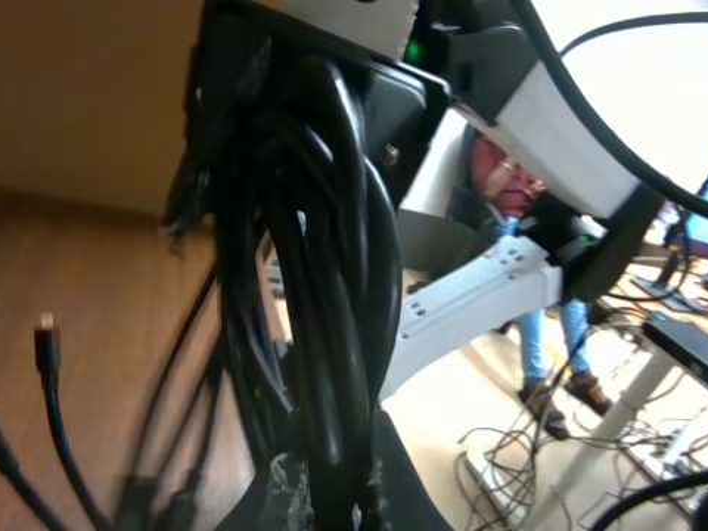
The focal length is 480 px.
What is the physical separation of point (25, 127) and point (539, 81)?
2.566 feet

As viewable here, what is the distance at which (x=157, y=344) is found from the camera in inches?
23.05

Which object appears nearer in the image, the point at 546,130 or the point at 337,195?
the point at 337,195

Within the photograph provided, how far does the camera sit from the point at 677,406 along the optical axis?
136.2cm

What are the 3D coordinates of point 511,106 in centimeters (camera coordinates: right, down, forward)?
(9.5, -9.6, 29.1)

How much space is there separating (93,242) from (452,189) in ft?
7.203

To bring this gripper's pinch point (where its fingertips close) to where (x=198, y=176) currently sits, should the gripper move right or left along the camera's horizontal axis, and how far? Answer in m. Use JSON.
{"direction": "left", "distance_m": 0.043}

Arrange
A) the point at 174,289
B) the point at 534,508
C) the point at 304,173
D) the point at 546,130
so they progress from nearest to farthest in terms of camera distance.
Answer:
the point at 304,173 < the point at 546,130 < the point at 174,289 < the point at 534,508

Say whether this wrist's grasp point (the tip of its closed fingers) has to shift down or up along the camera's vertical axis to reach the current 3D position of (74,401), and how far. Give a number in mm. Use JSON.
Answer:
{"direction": "down", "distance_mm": 104}

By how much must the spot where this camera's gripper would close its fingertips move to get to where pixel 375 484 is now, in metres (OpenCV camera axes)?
(0.005, -0.004, -0.029)

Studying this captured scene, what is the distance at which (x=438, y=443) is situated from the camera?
183.9 cm

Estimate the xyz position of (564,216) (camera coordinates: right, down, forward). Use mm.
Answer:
(188, -44, 429)

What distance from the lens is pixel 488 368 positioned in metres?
2.428

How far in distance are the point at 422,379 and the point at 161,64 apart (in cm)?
174.5

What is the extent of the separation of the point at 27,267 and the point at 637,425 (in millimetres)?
1579

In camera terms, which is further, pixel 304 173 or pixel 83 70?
pixel 83 70

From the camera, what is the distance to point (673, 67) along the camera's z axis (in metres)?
2.293

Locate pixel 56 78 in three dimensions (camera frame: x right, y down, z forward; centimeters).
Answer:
(-45.6, -28.6, 72.2)

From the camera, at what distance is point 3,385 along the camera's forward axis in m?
0.462

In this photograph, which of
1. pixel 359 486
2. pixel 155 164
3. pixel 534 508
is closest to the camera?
pixel 359 486

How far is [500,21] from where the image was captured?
0.258 metres

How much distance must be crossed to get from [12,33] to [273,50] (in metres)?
0.750

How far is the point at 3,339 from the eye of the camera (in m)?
0.509

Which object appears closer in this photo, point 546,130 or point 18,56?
point 546,130

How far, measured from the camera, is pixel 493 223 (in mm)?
2417

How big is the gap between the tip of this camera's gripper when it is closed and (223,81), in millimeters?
112
